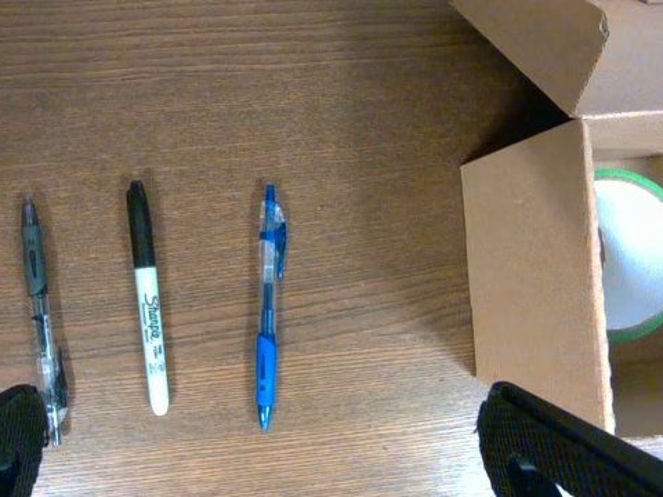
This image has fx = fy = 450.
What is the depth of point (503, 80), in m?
0.281
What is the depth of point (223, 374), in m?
0.269
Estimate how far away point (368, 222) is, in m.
0.275
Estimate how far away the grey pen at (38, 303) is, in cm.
26.4
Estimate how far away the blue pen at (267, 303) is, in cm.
26.5
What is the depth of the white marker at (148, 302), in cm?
26.3
